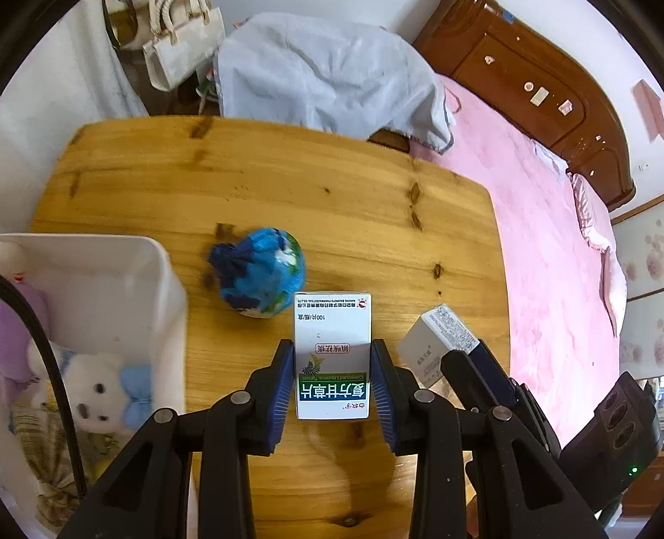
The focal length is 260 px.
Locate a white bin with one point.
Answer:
[159, 294]

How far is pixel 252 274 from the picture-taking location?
0.19 m

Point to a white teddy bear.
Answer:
(95, 392)

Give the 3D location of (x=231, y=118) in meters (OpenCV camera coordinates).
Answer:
(-0.117, -0.179, 0.257)

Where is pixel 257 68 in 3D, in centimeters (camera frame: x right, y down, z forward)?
(-13.8, -38.3, 37.4)

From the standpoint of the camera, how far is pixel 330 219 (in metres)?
0.25

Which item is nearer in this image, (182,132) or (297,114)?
(182,132)

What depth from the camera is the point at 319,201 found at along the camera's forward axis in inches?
10.07

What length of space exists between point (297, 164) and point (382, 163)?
0.10 metres

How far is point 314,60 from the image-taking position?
16.17 inches

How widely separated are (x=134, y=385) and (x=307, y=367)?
14.9 cm

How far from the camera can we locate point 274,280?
18.9 centimetres

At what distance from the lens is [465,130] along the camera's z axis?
0.55 metres

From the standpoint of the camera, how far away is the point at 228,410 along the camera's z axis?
0.07 m

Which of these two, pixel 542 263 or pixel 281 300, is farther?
pixel 542 263

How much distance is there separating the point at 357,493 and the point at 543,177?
3.425ft

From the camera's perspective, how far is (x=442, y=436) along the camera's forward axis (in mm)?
56

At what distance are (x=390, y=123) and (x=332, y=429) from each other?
57.0 cm

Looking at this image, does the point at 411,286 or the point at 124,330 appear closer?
the point at 124,330

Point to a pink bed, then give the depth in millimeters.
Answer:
[543, 251], 548 millimeters

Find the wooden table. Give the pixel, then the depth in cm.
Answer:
[287, 183], 25.2 cm

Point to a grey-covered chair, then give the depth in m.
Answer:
(330,76), 0.431 m
